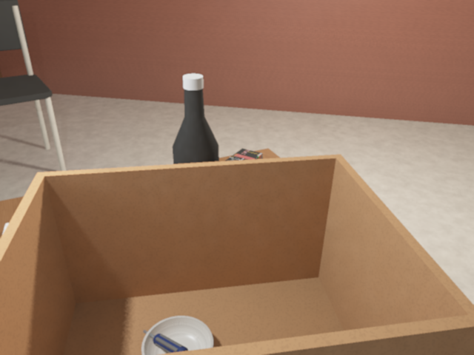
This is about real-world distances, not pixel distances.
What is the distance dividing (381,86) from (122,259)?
9.071 feet

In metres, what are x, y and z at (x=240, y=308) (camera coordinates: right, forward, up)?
(0.005, 0.602, -0.195)

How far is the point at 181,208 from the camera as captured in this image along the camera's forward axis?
1.824 feet

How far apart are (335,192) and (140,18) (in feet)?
9.42

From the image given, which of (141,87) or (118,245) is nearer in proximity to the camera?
(118,245)

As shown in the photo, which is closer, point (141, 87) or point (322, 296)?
point (322, 296)

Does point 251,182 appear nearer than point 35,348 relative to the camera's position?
No

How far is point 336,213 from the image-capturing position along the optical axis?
0.57m

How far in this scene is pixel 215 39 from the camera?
2999 mm

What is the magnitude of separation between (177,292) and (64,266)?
171 mm

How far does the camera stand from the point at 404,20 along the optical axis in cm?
271.2

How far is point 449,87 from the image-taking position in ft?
9.39

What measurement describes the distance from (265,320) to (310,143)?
7.015 ft

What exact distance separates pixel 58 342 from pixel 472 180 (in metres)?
2.30

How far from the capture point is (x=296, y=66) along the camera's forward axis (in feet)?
9.79

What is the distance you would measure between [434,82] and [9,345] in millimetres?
3073

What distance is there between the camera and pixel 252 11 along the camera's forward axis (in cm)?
286.0

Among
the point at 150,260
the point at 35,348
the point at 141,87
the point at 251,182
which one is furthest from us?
the point at 141,87

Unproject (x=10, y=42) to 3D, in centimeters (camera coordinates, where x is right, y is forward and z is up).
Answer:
(-120.9, 217.2, 72.2)

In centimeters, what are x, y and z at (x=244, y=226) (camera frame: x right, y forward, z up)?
(1.0, 58.8, -7.1)

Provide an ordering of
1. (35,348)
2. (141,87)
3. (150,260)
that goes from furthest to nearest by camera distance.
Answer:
(141,87), (150,260), (35,348)

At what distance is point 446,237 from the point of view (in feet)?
5.83

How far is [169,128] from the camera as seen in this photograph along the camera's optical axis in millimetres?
2830
